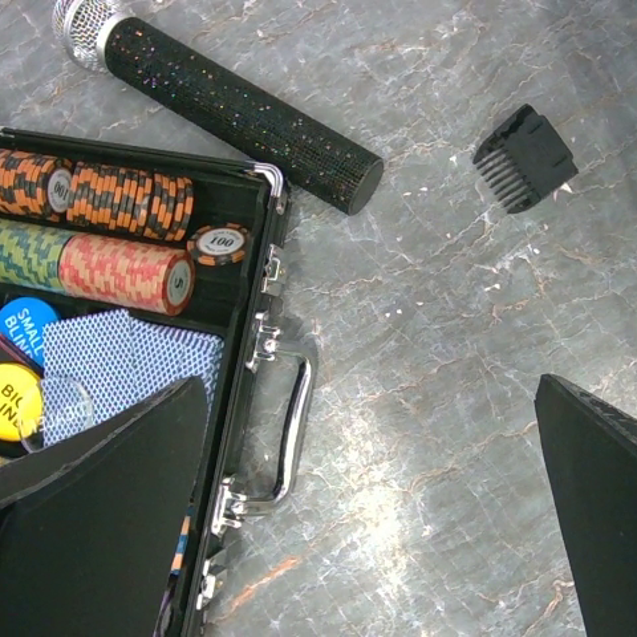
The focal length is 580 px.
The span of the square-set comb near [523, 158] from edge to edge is 1.9 inches.
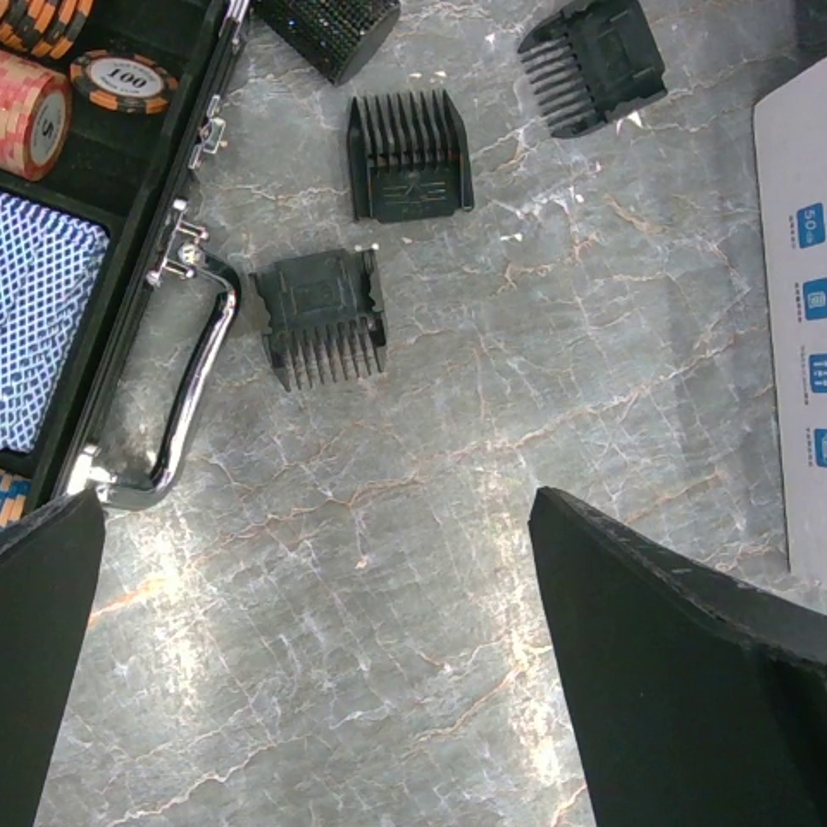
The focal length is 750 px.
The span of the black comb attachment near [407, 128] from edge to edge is 1.9 inches.
